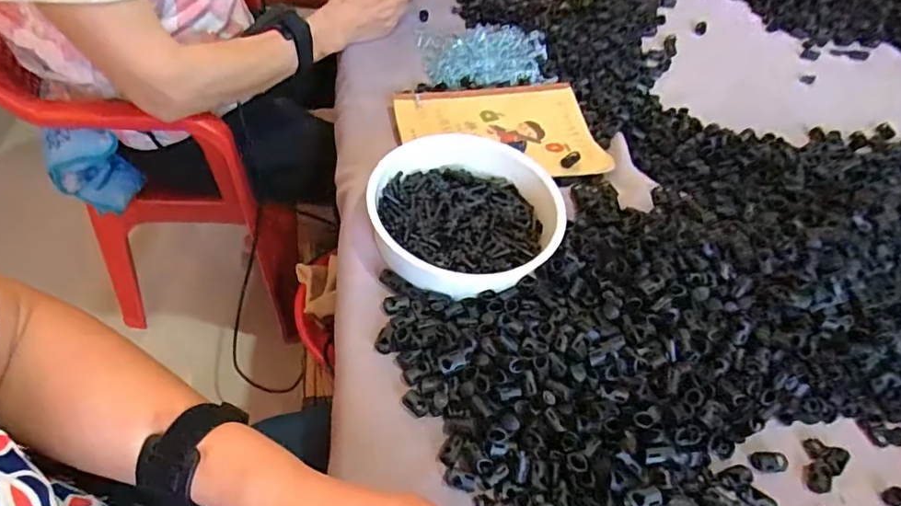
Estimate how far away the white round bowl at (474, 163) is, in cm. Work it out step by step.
Opposite edges: (366, 211), (566, 211)
Physical size ≈ 17.5 cm
Size in the image = 566 - 366 = 200 px
Focal length ≈ 530 px
Depth = focal length × physical size / size in the image = 530 × 17.5 / 200 = 46.4 cm
